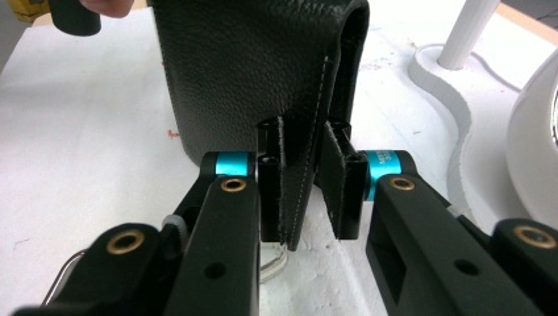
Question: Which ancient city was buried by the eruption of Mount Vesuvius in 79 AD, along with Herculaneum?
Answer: Pompeii

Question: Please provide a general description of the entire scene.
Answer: A robotic or hand-held gripper with two black fingers holds a black, leather-textured item with visible stitching above a white surface. Part of a hand and a dark cylindrical object appear at the upper left. White objects, including a slender post on a base with a wavy edge, stand on the right.

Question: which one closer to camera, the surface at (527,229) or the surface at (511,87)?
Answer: The surface at (527,229).

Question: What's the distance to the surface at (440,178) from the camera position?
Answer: 175 millimetres.

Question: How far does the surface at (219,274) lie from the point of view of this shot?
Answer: 52 millimetres.

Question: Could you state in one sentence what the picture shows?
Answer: The picture shows a two-fingered black gripper grasping a black, leather-like item over a white surface.

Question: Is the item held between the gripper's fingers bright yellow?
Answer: No, it is black.

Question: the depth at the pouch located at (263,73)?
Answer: 101 millimetres.

